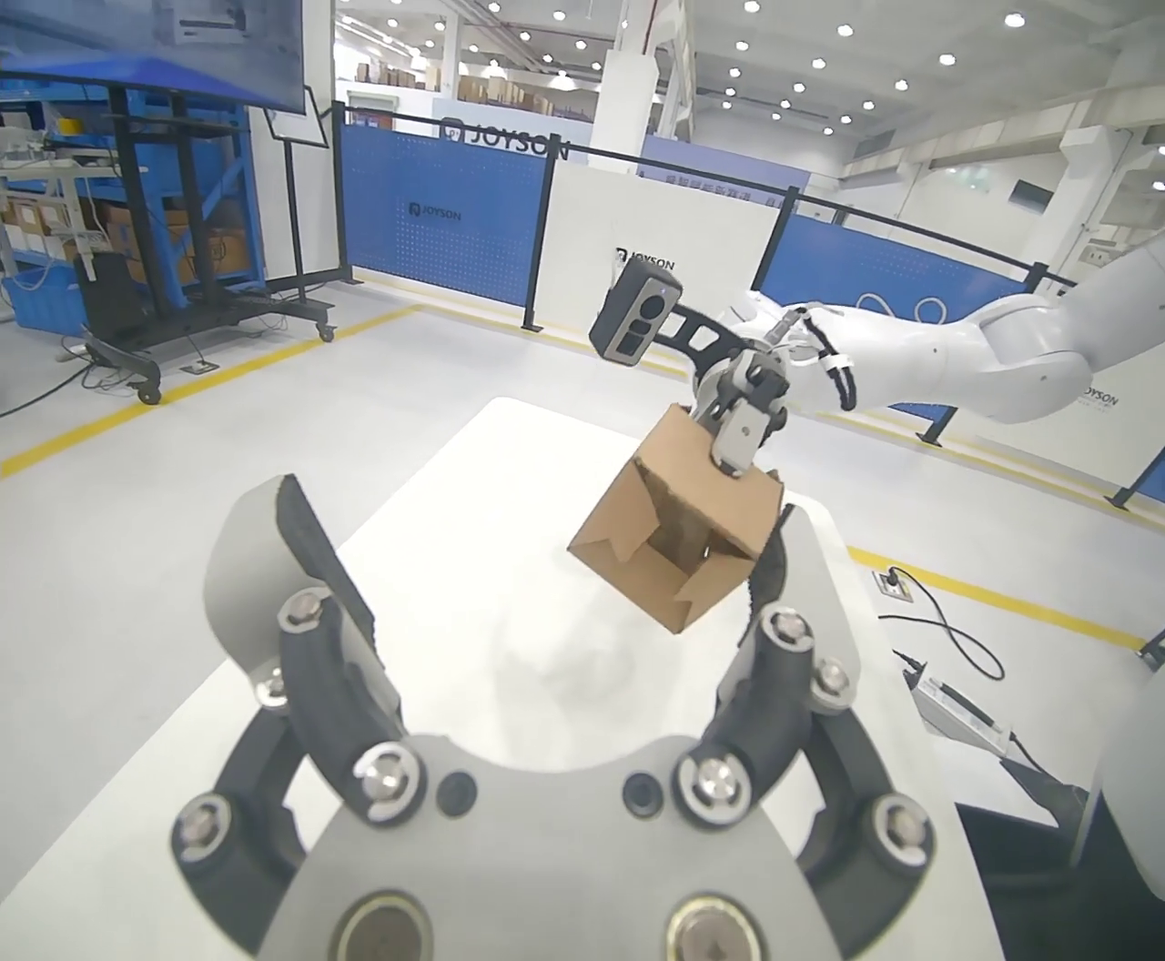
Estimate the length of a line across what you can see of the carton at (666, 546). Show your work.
Real size ~ 8.9 cm
Opposite edges: (628, 598), (723, 471)
Apparent size = sqrt((723 - 628)**2 + (598 - 471)**2) = 159 px
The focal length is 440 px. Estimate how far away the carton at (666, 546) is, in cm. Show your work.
Depth = focal length * real size / apparent size = 440 * 8.9 / 159 = 24.6 cm
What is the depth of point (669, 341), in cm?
34.3
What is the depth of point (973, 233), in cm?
403.7
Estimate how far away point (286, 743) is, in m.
0.073
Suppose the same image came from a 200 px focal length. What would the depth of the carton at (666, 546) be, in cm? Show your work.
Depth = focal length * real size / apparent size = 200 * 8.9 / 159 = 11.2 cm
